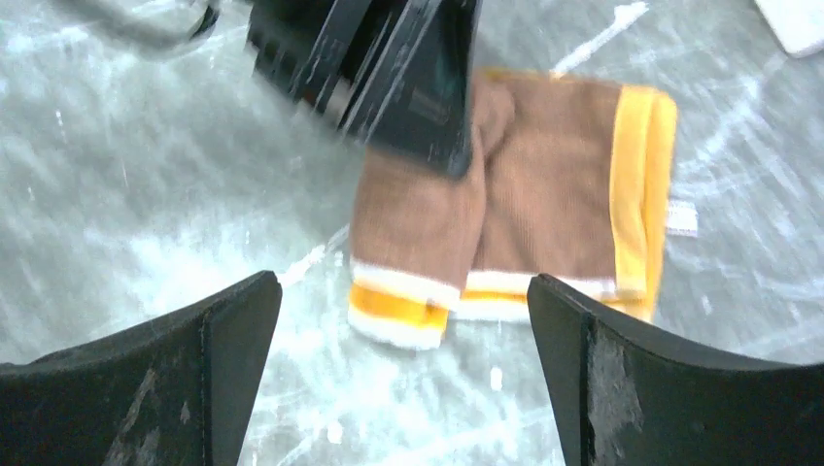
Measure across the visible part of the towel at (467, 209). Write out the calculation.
True size ≈ 15.6 cm
Edges: (356, 198), (663, 229)
Size in the image = √((663 − 356)² + (229 − 198)²) = 309 px
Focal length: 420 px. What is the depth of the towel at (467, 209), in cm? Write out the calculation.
Depth = focal length × true size / size in the image = 420 × 15.6 / 309 = 21.2 cm
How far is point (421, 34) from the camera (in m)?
0.135
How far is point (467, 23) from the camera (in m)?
0.153
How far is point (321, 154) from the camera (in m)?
0.239
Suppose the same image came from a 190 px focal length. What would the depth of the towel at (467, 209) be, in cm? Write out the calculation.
Depth = focal length × true size / size in the image = 190 × 15.6 / 309 = 9.6 cm
